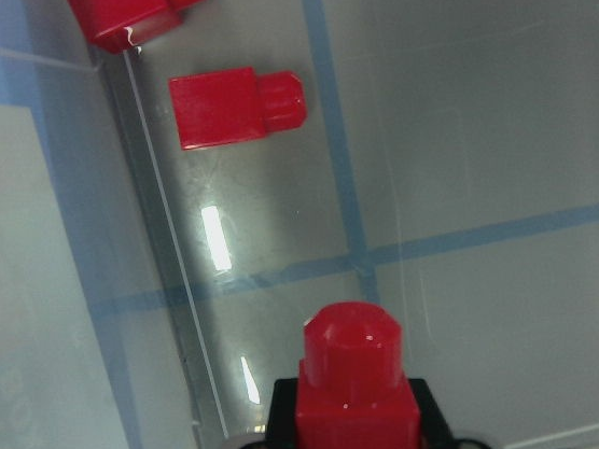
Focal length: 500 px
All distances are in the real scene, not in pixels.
- What is the Euclidean distance between pixel (x=99, y=313) and pixel (x=180, y=402)?
- 9 cm
- Pixel (x=268, y=395) vs pixel (x=56, y=419): how much deeper into the scene is the first?
- 11 cm
- Is pixel (x=99, y=313) at a shallower depth than pixel (x=180, y=402)?
- yes
- From where the camera sits, does pixel (x=69, y=246) lie nearer than pixel (x=139, y=168)?
- yes
- Give me the direct distance from pixel (x=69, y=246) to pixel (x=56, y=419).
- 6 cm
